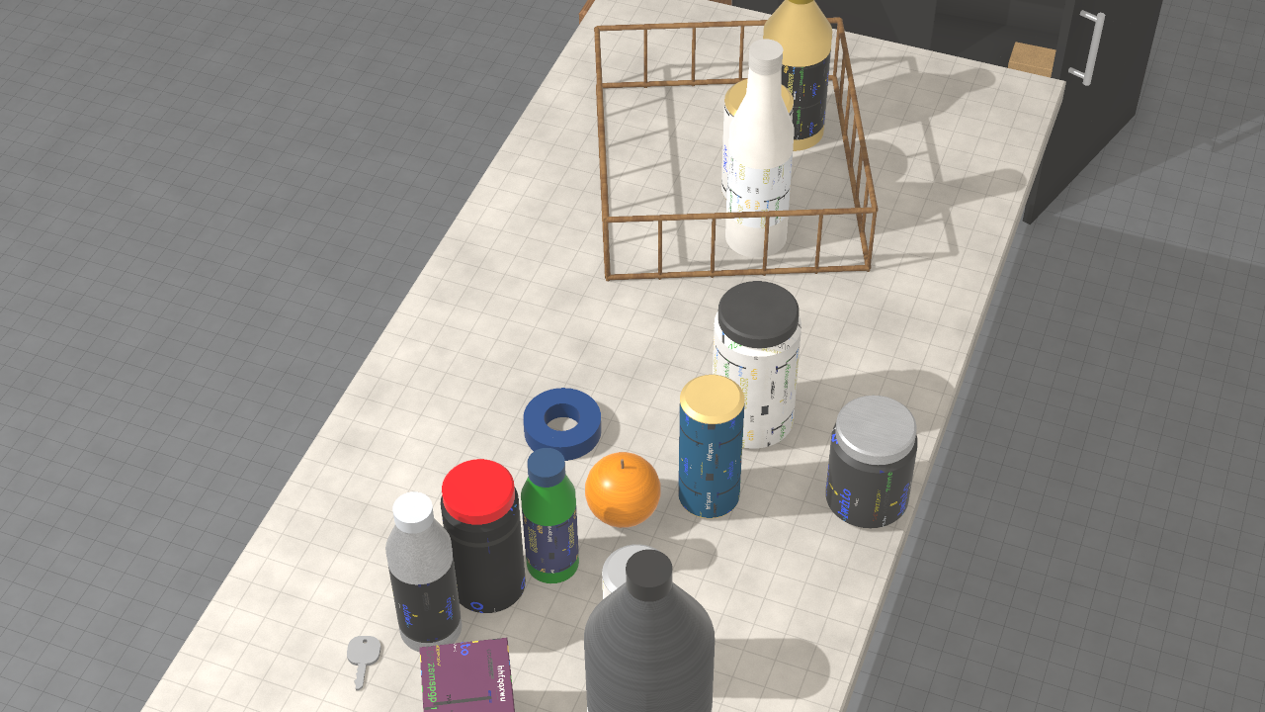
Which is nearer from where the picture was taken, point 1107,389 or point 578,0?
point 1107,389

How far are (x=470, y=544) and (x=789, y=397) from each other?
1.063ft

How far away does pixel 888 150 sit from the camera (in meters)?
1.952

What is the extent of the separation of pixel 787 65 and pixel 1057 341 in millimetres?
1092

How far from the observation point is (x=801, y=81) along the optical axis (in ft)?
6.185

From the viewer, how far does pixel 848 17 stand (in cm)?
317.6

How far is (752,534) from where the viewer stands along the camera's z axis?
162.6 centimetres

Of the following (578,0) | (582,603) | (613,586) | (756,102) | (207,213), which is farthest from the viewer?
(578,0)

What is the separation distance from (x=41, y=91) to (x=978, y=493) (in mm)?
1714

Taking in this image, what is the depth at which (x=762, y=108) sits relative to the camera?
1728 millimetres

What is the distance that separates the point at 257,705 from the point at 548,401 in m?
0.374

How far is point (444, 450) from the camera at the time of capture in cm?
169.1

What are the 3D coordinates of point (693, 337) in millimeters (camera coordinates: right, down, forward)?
(57, -17, 1780)

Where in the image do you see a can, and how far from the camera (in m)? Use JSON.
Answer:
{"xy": [711, 445], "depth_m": 1.560}

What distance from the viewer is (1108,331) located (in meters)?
2.832

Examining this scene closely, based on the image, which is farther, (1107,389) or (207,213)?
(207,213)

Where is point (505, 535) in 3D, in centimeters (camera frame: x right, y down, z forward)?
(-10.0, 14.1, 150.1)

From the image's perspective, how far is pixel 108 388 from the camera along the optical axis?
277.4 cm
